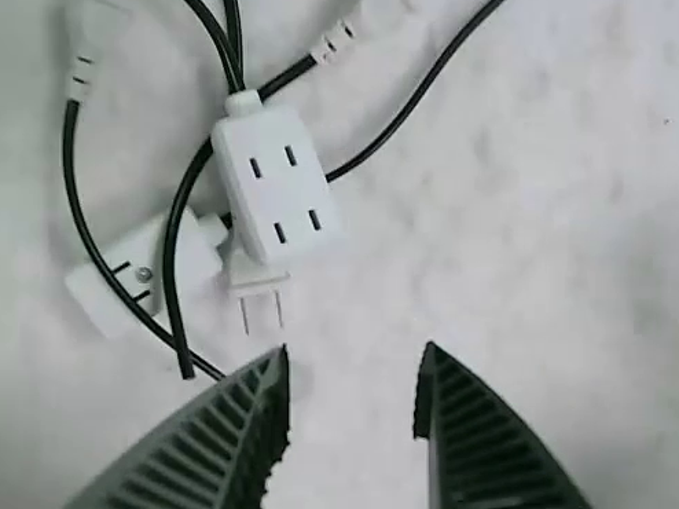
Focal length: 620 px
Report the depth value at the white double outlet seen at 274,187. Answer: Around 19.7 cm.
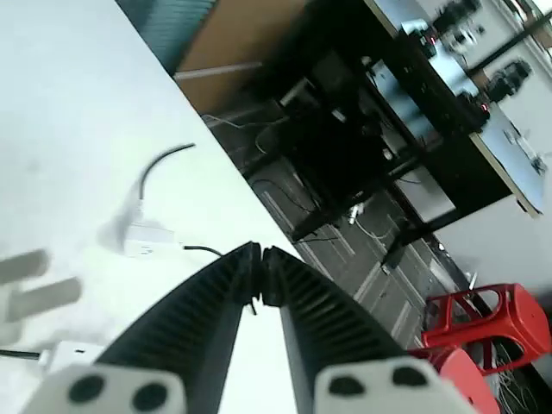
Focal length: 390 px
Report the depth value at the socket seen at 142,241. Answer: Around 45.6 cm.
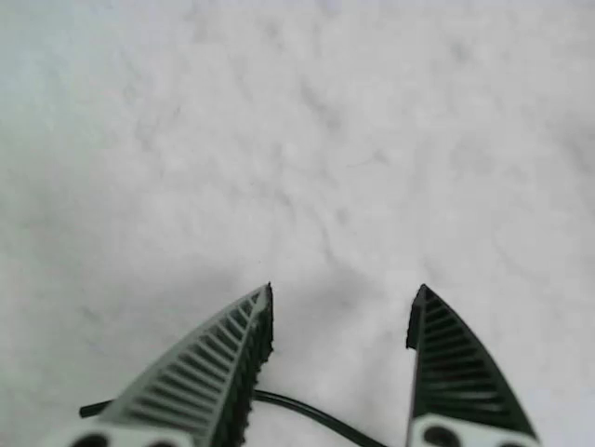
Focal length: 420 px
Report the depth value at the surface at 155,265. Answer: Around 15.3 cm.
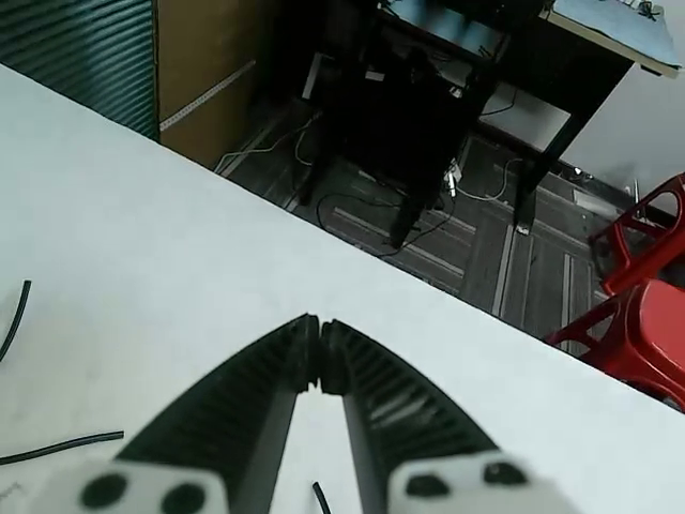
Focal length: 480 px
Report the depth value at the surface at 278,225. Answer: Around 51.7 cm.
